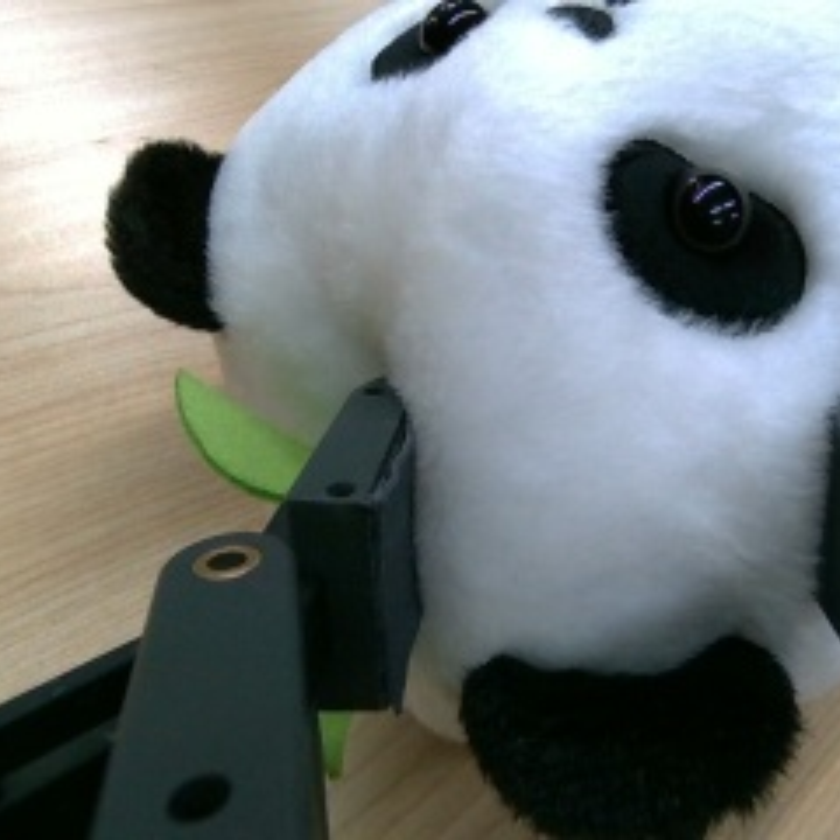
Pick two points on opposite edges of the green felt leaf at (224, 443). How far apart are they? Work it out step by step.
Physical size: about 1.0 cm
Edge pixels: (211, 464), (246, 411)
Apparent size = sqrt((246 - 211)^2 + (464 - 411)^2) = 64 px
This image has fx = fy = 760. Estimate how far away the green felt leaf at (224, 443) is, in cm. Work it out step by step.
Depth = focal length * physical size / apparent size = 760 * 1.0 / 64 = 11.9 cm
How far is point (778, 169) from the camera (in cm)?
7.6
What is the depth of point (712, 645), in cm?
7.9
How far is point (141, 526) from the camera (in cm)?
14.5
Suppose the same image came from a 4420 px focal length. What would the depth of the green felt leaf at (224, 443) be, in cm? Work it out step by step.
Depth = focal length * physical size / apparent size = 4420 * 1.0 / 64 = 69.1 cm
